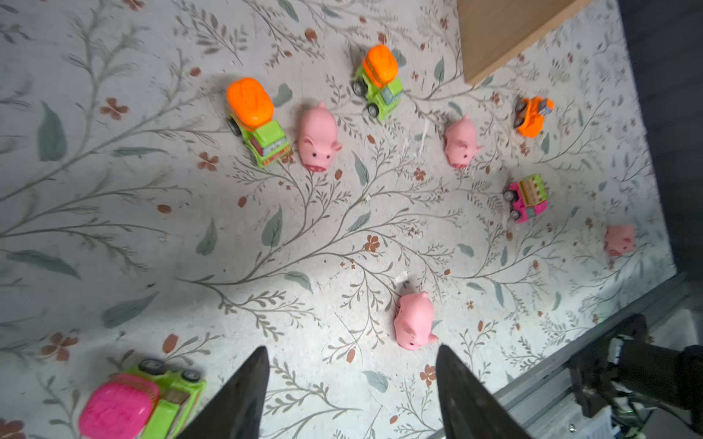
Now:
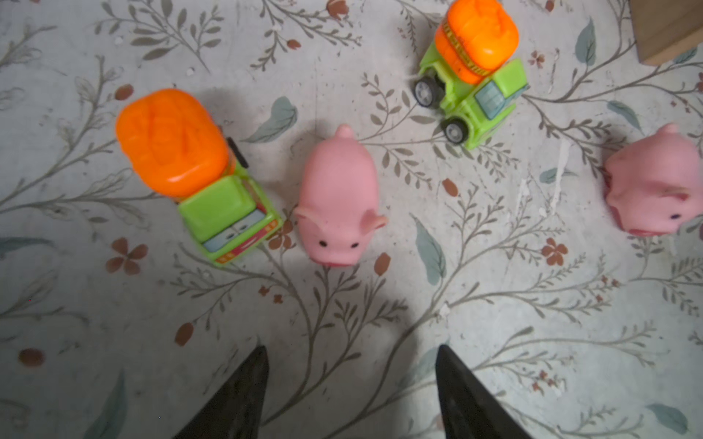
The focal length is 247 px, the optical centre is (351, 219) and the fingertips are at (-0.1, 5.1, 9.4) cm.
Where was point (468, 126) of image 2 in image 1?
[378, 108]
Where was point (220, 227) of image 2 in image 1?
[271, 142]
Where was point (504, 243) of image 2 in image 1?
[396, 168]
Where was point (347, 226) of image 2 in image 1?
[325, 147]
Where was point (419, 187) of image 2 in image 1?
[355, 138]
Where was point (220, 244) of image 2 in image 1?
[267, 152]
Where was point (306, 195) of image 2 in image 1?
[306, 132]
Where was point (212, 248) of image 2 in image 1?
[264, 153]
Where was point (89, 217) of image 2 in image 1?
[185, 139]
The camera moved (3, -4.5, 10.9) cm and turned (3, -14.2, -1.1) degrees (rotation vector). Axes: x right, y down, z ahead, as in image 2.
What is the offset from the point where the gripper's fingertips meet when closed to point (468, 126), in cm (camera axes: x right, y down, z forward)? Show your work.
In image 1: (378, 108)
Lens distortion: small
With the camera's turn undone = (378, 108) rotated by (-3, 14.2, 1.1) degrees = (444, 118)
Shift in x = 444 - 468 = -24 px
Pixels from centre = 444 - 351 = 93 px
Depth = (focal length * move right - pixels from centre * move ahead) / shift = (247 * 3 - 93 * 10.9) / (-24) = (741 - 1013.7) / (-24) = -272.7 / (-24) = 11.4 cm
Right of the camera ~ 5.4 cm
Down from the camera ~ -4.1 cm
Offset = (right, down, depth) - fingertips = (5.4, -4.1, 11.4) - (-0.1, 5.1, 9.4) = (5.5, -9.2, 2.0) cm
Between the fingers? no
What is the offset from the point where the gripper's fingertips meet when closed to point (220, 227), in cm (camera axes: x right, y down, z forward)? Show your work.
In image 1: (271, 142)
Lens distortion: small
With the camera's turn undone = (271, 142) rotated by (-3, 14.2, 1.1) degrees = (337, 158)
Shift in x = 337 - 220 = 117 px
Pixels from centre = 337 - 351 = -14 px
Depth = (focal length * move right - pixels from centre * move ahead) / shift = (247 * 3 - (-14) * 10.9) / 117 = (741 - (-152.6)) / 117 = 893.6 / 117 = 7.6 cm
Right of the camera = (x - centre x) * depth / focal length = (220 - 351) * 7.6 / 247 = -4.0 cm
Down from the camera = (y - centre y) * depth / focal length = (227 - 219) * 7.6 / 247 = 0.2 cm
Offset = (right, down, depth) - fingertips = (-4.0, 0.2, 7.6) - (-0.1, 5.1, 9.4) = (-3.9, -4.9, -1.8) cm
Between the fingers? no
